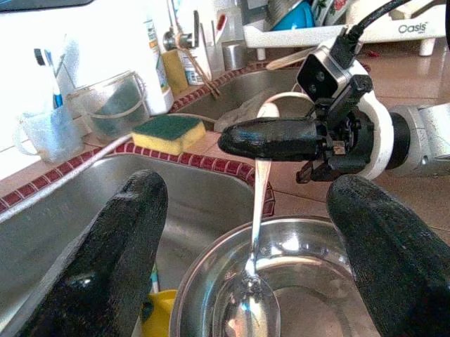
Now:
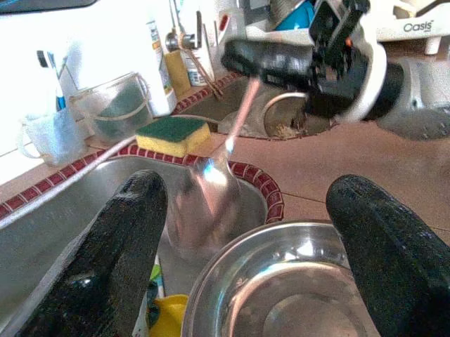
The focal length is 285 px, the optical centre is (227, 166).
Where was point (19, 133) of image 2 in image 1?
[16, 130]
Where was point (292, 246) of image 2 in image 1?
[279, 241]
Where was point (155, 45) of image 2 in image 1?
[152, 44]
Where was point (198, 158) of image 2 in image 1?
[193, 156]
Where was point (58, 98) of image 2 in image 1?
[55, 96]
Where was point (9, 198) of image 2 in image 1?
[6, 194]
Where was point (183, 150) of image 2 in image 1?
[178, 148]
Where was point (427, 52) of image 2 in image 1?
[422, 53]
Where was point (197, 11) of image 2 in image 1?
[195, 11]
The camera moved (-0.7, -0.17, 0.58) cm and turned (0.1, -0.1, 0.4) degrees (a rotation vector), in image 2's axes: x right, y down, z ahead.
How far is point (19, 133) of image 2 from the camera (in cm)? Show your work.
Same point in image 1: (16, 130)
Lens distortion: small
With the camera's turn undone = (16, 130) rotated by (-0.1, 0.1, -0.4) degrees = (17, 132)
Parallax in x = 17 - 19 = -2 px, too small to triangulate
Estimated depth: about 42.9 cm
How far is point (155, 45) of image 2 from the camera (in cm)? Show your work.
Same point in image 1: (152, 44)
Lens distortion: small
With the camera's turn undone = (152, 44) rotated by (-0.1, 0.1, -0.4) degrees = (152, 45)
Parallax in x = 152 - 155 = -3 px, too small to triangulate
Estimated depth: about 49.7 cm
